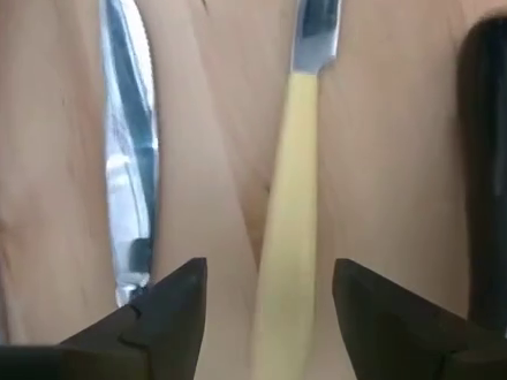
- Using the camera on the wrist, should the hand be nudged up or down to point right at the slim silver table knife seen at (125, 45)? Use a full sentence.
- Judging by the wrist camera, the tool tip reaches alignment with the slim silver table knife seen at (125, 45) by moving up.
- Can you tell how far the slim silver table knife seen at (125, 45) is from the camera? Use a full sentence.
- The range from the camera to the slim silver table knife seen at (125, 45) is 13 cm.
- Left/right offset of the slim silver table knife seen at (125, 45) with respect to the end effector? Use a full sentence.
- The TCP must translate sideways to align with the slim silver table knife seen at (125, 45), by 5 cm left.
- how far is the hand from the pale yellow knife handle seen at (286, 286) at the finger tips
Reply in plain English.
- Straight-line range from the fingertips to the pale yellow knife handle: 2 cm.
